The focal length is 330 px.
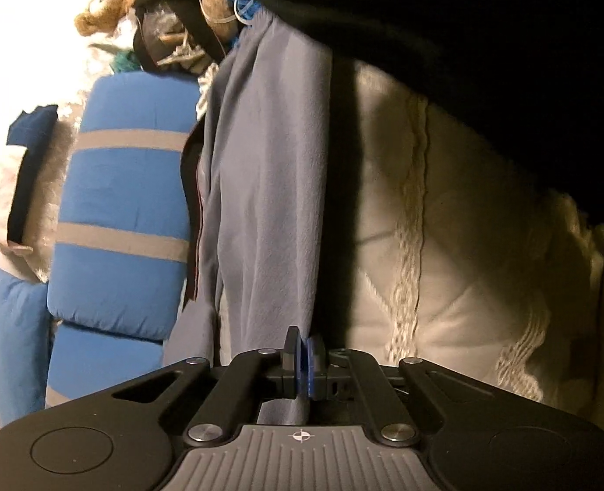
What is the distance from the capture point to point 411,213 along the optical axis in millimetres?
159

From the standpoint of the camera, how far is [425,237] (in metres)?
0.151

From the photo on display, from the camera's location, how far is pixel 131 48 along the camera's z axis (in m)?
0.601

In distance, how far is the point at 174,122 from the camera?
0.612 m

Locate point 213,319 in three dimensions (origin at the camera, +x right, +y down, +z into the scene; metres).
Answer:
(-0.104, 0.087, 0.369)

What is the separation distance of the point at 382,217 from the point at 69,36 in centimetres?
115.5

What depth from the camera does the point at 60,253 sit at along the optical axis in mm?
559

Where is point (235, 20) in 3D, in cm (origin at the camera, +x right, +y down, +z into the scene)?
(-13.0, -44.6, 52.6)

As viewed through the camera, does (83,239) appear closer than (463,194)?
No

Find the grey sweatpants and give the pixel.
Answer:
[268,176]

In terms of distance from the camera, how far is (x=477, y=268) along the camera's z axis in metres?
0.131

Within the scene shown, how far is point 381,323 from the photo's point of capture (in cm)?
16.1

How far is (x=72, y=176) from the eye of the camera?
57.8 centimetres

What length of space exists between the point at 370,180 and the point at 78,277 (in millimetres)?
626

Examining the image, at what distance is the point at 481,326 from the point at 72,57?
1116 millimetres

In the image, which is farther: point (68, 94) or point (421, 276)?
point (68, 94)

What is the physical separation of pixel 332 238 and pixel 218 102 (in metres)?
0.394

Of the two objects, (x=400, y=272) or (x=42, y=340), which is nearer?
(x=400, y=272)
